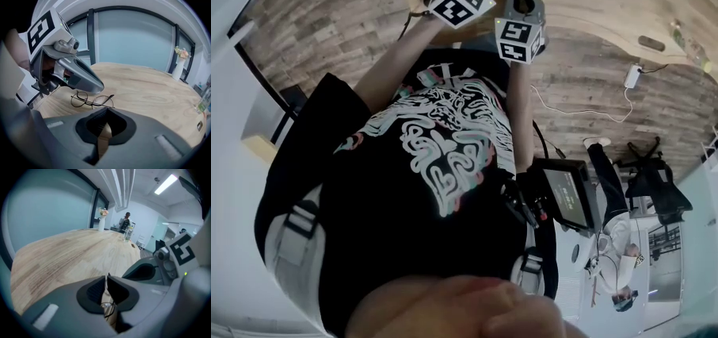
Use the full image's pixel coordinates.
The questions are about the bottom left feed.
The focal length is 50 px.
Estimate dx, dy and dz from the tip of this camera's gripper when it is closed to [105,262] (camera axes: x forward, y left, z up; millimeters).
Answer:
(112, 7, 3)

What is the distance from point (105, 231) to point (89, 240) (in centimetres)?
63.6

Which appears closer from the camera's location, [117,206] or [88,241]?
[88,241]

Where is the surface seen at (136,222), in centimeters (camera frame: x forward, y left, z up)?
(240.7, -185.8, 170.4)

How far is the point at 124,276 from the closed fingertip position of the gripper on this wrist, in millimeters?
42

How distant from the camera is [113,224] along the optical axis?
286.4 cm

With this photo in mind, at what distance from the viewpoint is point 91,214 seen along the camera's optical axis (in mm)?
1162

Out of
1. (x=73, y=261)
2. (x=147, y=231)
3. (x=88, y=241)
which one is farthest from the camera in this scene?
(x=147, y=231)

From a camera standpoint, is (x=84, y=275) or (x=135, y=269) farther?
(x=84, y=275)

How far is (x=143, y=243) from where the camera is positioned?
2.772 meters

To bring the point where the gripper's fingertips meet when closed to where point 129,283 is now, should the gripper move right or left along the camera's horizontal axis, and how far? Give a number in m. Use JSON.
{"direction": "right", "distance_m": 0.029}

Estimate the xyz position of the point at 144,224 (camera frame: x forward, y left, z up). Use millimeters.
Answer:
(2290, -2326, 1620)

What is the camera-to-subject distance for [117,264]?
0.228m

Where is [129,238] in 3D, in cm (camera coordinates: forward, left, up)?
(54.6, -27.9, 15.8)

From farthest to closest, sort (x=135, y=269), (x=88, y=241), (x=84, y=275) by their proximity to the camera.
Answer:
1. (x=88, y=241)
2. (x=84, y=275)
3. (x=135, y=269)

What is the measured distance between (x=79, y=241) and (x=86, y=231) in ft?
1.227

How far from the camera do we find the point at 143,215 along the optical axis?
2063mm

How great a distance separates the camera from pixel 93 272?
0.547 feet

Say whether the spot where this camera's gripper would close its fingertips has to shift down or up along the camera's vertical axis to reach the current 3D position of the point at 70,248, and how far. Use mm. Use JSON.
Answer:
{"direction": "up", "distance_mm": 71}

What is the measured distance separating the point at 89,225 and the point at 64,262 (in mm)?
1448

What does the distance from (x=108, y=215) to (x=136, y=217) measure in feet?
5.750

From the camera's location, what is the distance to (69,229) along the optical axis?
2.543 feet

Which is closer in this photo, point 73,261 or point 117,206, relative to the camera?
point 73,261

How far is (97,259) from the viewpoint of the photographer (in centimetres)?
22.7

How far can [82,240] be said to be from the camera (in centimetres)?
37.5

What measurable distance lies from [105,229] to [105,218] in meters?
1.384

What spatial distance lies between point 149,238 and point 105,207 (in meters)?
3.129
